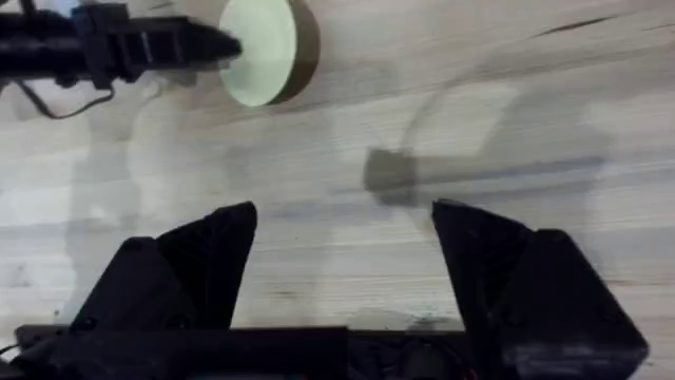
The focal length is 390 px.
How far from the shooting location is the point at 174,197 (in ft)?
1.508

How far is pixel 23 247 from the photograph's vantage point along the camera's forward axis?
0.545 m

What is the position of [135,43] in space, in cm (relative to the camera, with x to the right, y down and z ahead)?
(-17.1, -11.6, 31.8)

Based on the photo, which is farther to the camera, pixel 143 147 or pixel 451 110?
pixel 143 147

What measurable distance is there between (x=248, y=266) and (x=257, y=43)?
24.5 centimetres

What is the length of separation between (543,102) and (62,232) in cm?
59.8

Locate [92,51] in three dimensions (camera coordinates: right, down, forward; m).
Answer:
(-0.203, -0.109, 0.313)

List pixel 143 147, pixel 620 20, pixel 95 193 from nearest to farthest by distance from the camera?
pixel 620 20 → pixel 143 147 → pixel 95 193

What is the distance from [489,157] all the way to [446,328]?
18.0 cm

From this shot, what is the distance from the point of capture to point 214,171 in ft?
1.438

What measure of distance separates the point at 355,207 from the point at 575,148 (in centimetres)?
20.7

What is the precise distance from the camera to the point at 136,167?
466 mm

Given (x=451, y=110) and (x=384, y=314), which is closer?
(x=451, y=110)

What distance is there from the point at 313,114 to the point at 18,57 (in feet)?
0.815

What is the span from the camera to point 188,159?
17.50 inches

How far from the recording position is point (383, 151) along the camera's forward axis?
38.2cm

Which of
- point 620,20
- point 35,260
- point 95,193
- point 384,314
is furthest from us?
point 35,260

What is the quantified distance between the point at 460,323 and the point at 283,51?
0.321m

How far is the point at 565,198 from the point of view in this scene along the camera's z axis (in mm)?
345

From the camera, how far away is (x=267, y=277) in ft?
1.460

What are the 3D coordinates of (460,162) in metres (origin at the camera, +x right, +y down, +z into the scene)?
(0.111, -0.021, 0.364)

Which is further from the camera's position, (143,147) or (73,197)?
(73,197)

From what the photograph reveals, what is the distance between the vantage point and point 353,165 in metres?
0.393
